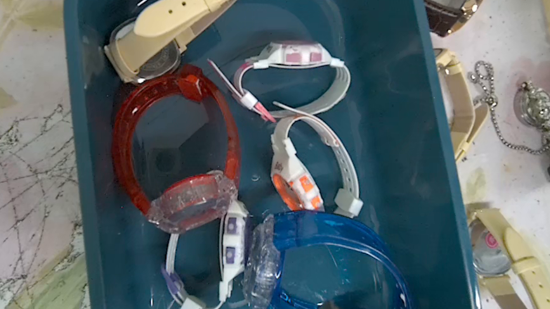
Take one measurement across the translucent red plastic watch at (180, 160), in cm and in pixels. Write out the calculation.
True size ≈ 7.7 cm
Edges: (146, 81), (207, 222)
Size in the image = √((207 − 146)² + (222 − 81)²) = 154 px
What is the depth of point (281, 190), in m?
0.235
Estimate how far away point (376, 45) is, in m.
0.250
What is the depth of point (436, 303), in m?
0.214
